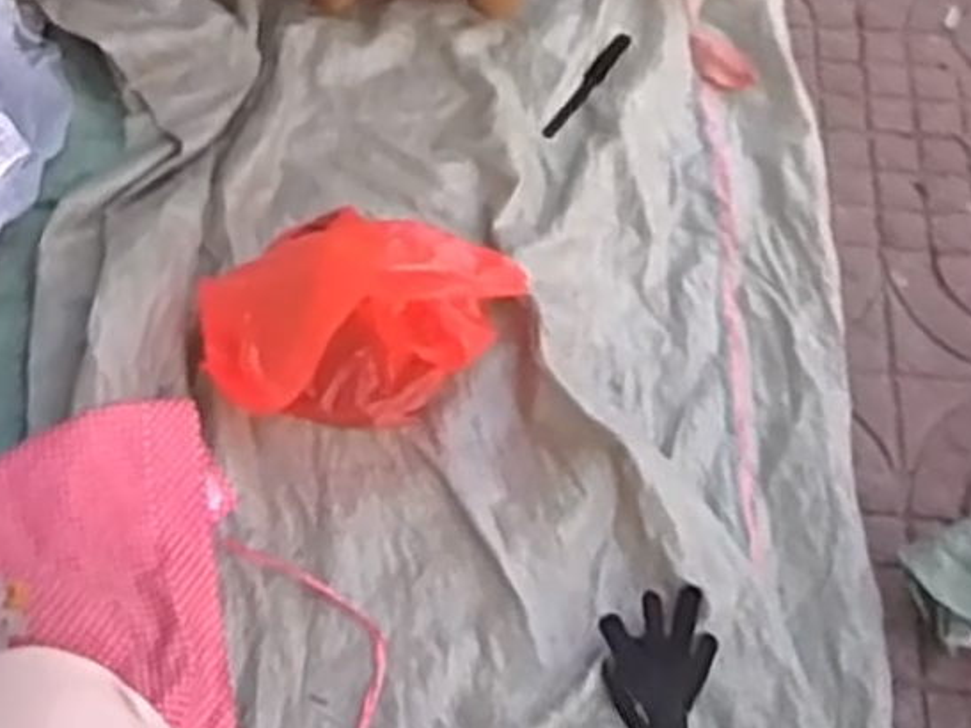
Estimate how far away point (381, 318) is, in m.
0.93
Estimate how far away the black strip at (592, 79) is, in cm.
121.5
